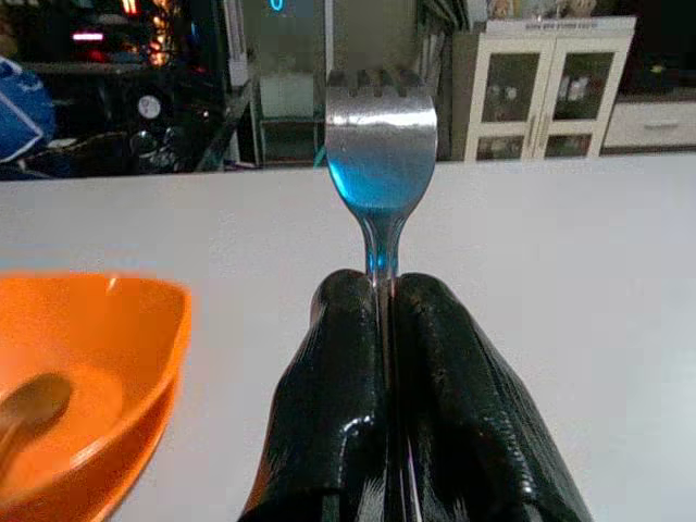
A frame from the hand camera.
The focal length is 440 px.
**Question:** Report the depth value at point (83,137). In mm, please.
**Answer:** ~917 mm.

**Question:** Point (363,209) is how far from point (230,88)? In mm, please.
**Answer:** ~1218 mm.

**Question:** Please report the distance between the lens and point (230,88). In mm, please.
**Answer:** ~1202 mm.

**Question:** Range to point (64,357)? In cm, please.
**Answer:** ~28.4 cm.

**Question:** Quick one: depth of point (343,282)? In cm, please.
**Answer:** ~9.4 cm.

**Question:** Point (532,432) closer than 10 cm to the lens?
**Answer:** Yes.

